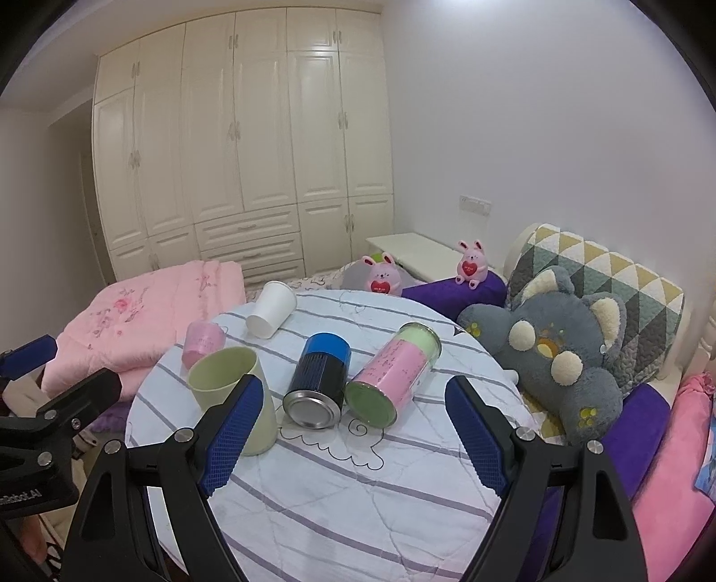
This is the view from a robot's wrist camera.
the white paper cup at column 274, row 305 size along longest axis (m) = 0.105
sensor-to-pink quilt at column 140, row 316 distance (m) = 0.873
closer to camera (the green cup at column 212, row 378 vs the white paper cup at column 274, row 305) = green cup
